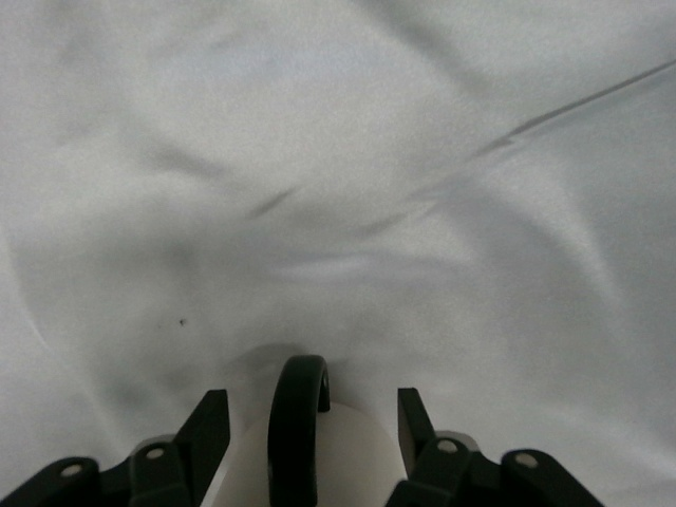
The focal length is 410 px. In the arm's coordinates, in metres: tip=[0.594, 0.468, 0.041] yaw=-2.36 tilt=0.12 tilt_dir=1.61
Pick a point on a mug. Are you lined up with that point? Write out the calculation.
Mug: pixel (358, 455)
Spot straight below the gripper: (313, 403)
Offset right in the picture ≈ 0.018 m
Offset up in the picture ≈ -0.023 m
Picture right, in the arm's axes = (cos(yaw), sin(yaw)) = (cos(-2.36), sin(-2.36)) = (-0.710, -0.704)
Picture up, in the arm's axes = (-sin(yaw), cos(yaw)) = (0.704, -0.710)
Move = offset right × picture right + offset up × picture up = 0.018 × (-0.710, -0.704) + (-0.023) × (0.704, -0.710) = (-0.029, 0.004) m
Target = tip + move = (0.594, 0.468) + (-0.029, 0.004) = (0.565, 0.472) m
Length of the move = √((-0.029)² + 0.004²) = 0.029 m
Lined up (within 0.02 m)? 0.029 ≥ 0.02, so no
